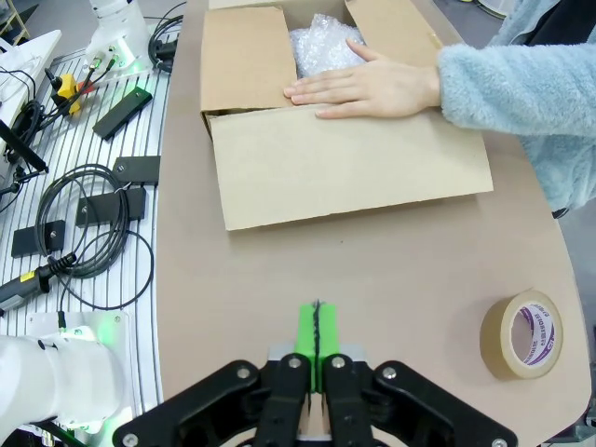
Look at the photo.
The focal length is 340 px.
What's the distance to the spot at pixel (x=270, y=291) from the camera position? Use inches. 15
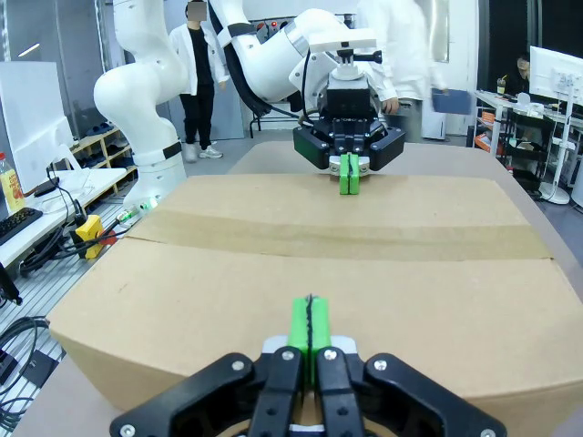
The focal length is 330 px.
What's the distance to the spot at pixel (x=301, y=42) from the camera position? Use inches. 17
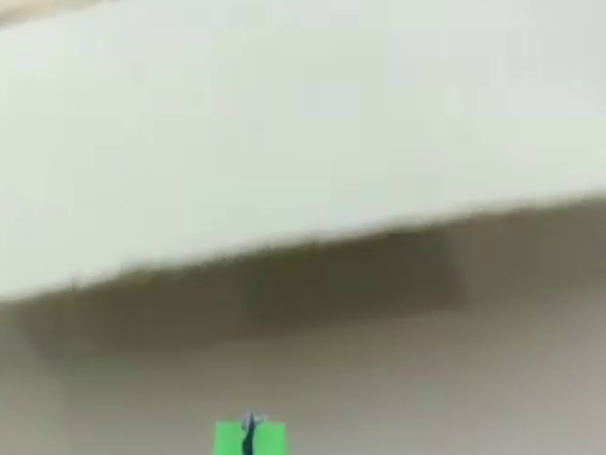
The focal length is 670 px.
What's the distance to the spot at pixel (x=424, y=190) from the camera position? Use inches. 7
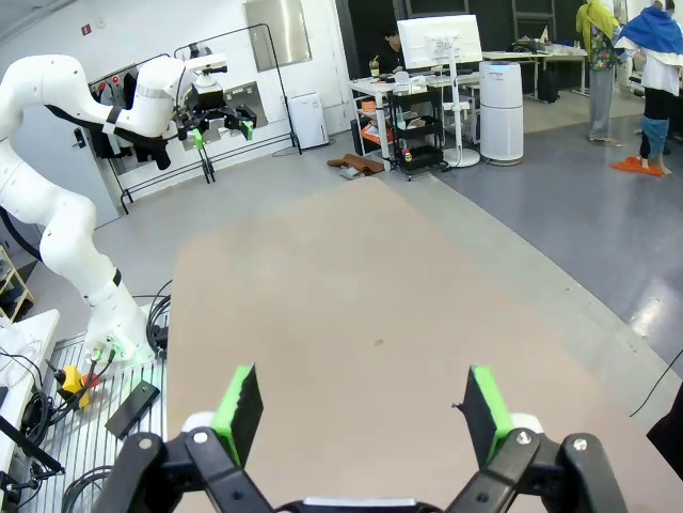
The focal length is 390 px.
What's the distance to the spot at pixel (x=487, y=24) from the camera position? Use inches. 153
